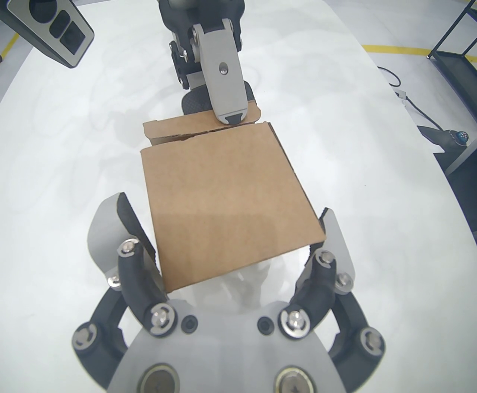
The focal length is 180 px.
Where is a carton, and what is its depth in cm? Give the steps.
Location: (224, 194)
Opposite edges: (150, 210), (290, 163)
Span in pixels = sqrt((290 - 150)^2 + (210 - 163)^2) = 148 px
Actual span: about 8.4 cm
Depth = focal length * actual span / span in pixels = 180 * 8.4 / 148 = 10.2 cm
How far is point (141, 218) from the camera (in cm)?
17.0
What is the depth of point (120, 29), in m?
0.29
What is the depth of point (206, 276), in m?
0.08
